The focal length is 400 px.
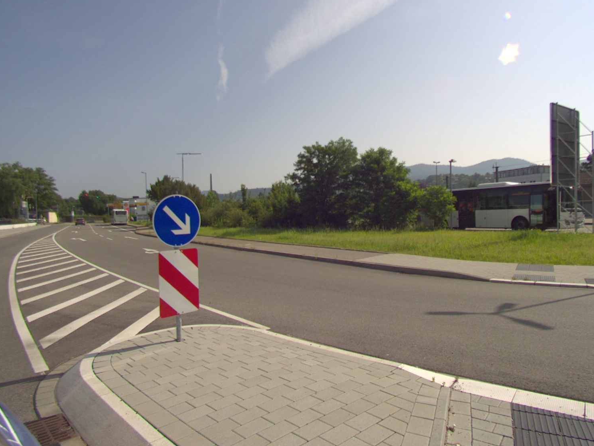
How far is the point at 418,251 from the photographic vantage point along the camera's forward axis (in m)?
14.3

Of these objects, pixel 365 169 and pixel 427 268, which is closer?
pixel 427 268

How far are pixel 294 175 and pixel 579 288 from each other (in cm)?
2579

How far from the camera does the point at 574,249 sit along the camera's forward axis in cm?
1226

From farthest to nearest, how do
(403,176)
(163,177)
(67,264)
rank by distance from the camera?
(163,177) → (403,176) → (67,264)

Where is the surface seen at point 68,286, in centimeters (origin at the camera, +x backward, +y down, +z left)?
(-972, 145, 534)

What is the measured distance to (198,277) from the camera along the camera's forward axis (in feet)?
36.3

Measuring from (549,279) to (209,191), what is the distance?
65.9 metres

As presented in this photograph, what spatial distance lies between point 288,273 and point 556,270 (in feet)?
23.0

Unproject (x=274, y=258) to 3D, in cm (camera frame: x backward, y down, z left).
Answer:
(-1594, 134, 85)

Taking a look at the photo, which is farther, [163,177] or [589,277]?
[163,177]

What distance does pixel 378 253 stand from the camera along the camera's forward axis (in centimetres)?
1470

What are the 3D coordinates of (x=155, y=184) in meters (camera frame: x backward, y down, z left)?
(-67.21, -6.14, 23.26)

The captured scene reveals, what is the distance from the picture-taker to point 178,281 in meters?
10.3

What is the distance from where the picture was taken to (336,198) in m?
29.0

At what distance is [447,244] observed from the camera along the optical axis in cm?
1489

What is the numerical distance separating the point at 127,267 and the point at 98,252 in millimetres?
7142

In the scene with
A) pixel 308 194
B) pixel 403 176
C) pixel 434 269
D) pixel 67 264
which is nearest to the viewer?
pixel 434 269

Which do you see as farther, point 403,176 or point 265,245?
point 403,176

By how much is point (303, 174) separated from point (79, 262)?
18346 millimetres

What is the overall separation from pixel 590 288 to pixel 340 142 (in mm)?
24909

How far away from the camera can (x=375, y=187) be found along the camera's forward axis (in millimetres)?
28129

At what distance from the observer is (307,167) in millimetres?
33475
